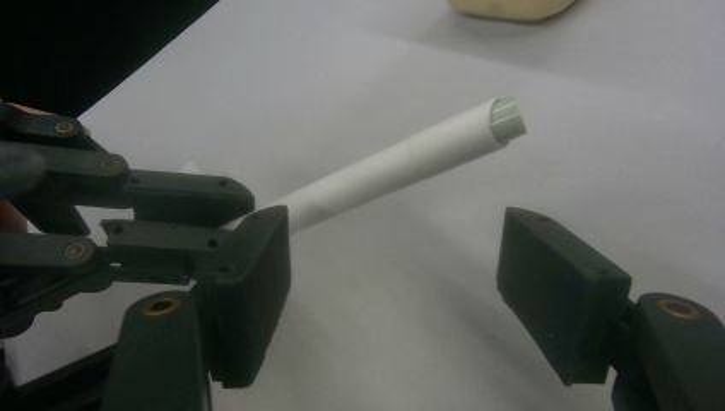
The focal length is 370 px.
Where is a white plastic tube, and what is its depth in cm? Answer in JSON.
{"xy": [476, 132], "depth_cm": 9.6}
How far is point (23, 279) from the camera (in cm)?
10.3
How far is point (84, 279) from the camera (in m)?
0.108
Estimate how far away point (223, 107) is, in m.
0.293
